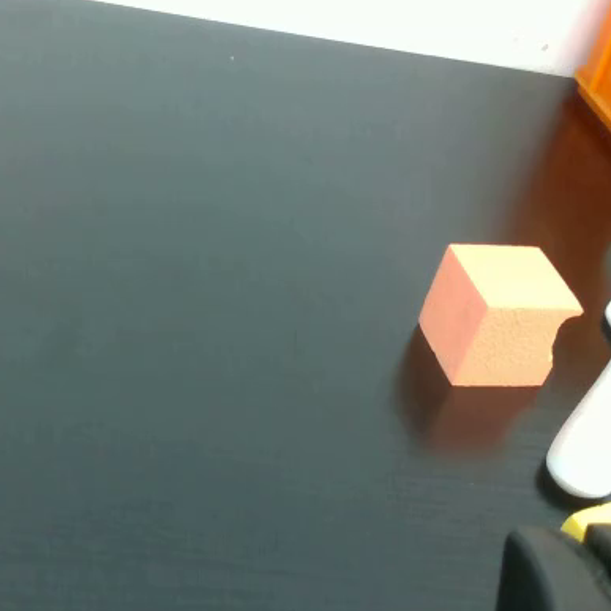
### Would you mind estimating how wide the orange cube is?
0.057 m.

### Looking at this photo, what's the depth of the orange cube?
0.324 m.

